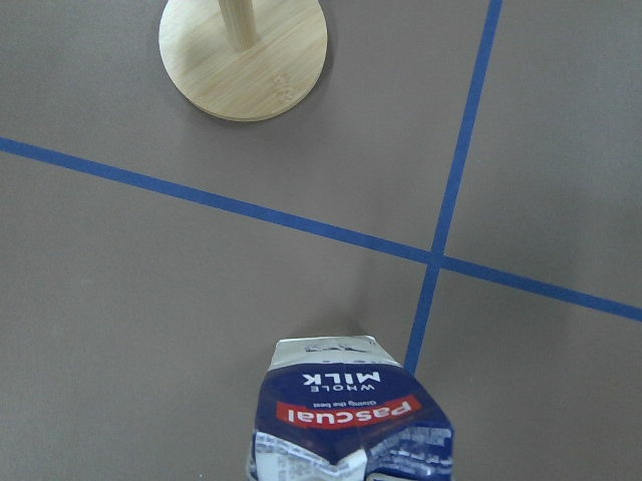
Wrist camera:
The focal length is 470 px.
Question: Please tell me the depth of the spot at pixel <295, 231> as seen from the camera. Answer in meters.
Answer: Somewhere near 0.361 meters.

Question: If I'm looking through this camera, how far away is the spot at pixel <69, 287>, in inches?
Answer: Around 13.8 inches.

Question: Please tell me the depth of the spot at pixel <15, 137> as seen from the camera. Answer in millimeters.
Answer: Somewhere near 357 millimeters.

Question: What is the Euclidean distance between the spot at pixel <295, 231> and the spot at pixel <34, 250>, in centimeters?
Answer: Just about 19.7 centimeters.

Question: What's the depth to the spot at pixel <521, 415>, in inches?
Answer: The depth is 14.2 inches.

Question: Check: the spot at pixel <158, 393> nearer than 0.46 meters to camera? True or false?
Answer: True.

